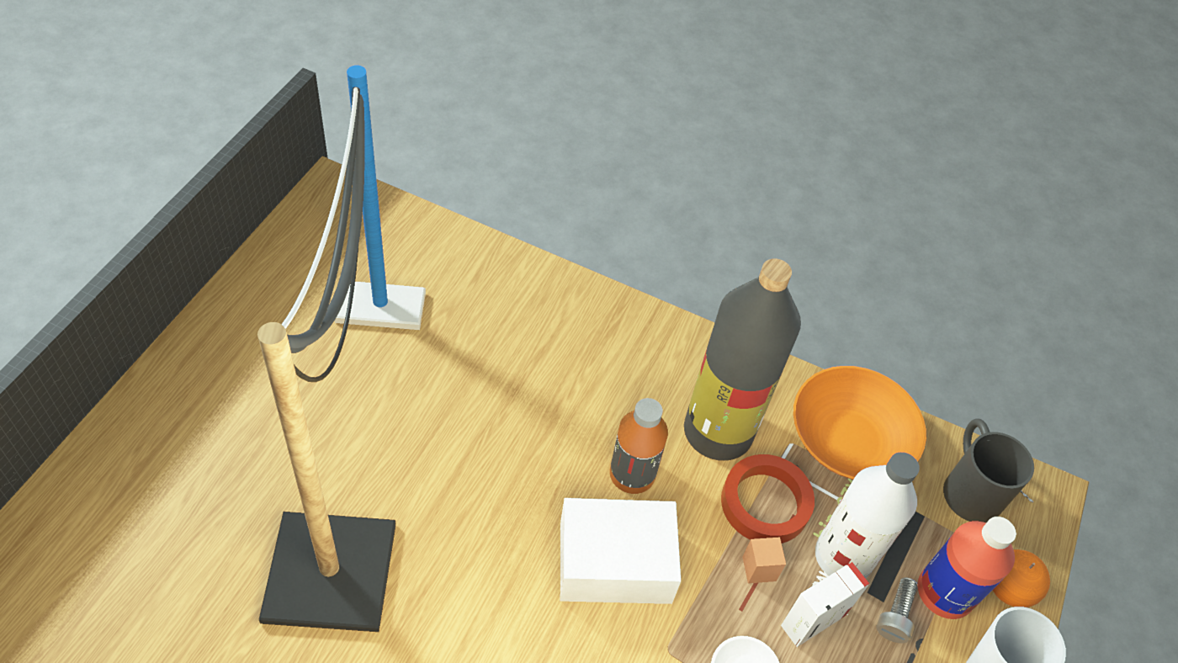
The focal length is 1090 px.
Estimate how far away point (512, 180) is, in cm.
265.6
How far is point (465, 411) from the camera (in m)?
1.327
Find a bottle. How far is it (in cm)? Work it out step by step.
Location: (869, 516)
Edges: (843, 496), (898, 535)
Apparent span = √((898 - 843)² + (535 - 496)²) = 67 px
True span ≈ 6.7 cm
Distance from the camera = focal length · true span / apparent span = 1090 · 6.7 / 67 = 109.0 cm
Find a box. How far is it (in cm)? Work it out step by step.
Location: (619, 551)
Edges: (560, 549), (678, 552)
Apparent span = √((678 - 560)² + (552 - 549)²) = 118 px
True span ≈ 12.7 cm
Distance from the camera = focal length · true span / apparent span = 1090 · 12.7 / 118 = 117.3 cm
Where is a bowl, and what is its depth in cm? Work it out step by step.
Location: (856, 420)
Edges: (798, 435), (915, 403)
Apparent span = √((915 - 798)² + (435 - 403)²) = 121 px
True span ≈ 15.3 cm
Distance from the camera = focal length · true span / apparent span = 1090 · 15.3 / 121 = 137.8 cm
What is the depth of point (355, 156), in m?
1.104
